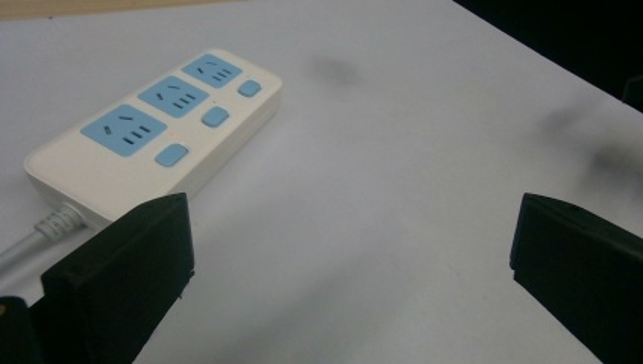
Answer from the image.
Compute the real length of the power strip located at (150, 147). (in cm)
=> 16.8 centimeters.
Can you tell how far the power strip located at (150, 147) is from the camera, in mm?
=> 190 millimeters.
